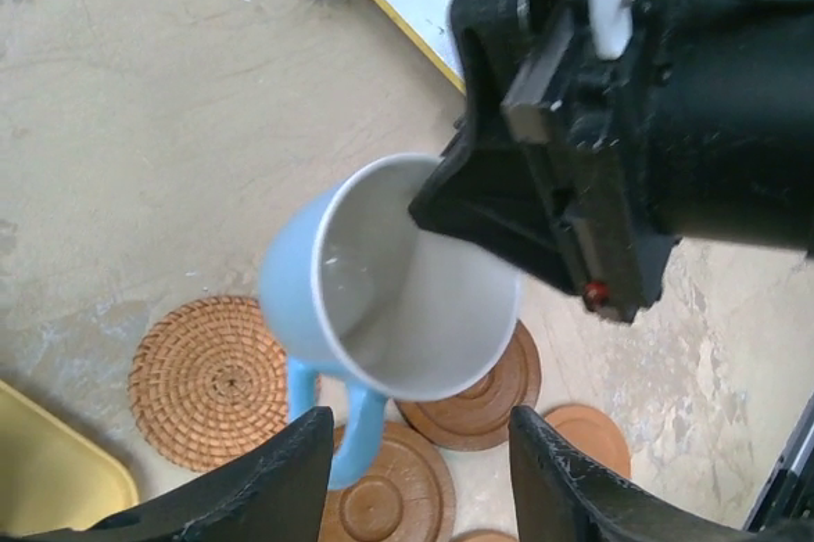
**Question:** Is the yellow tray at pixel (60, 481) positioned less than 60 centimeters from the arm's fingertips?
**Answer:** Yes.

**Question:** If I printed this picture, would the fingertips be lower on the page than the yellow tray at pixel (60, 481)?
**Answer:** No.

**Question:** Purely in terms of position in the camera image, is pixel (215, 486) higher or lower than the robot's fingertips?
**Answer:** Lower.

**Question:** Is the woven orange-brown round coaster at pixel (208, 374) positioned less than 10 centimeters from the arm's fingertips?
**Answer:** No.

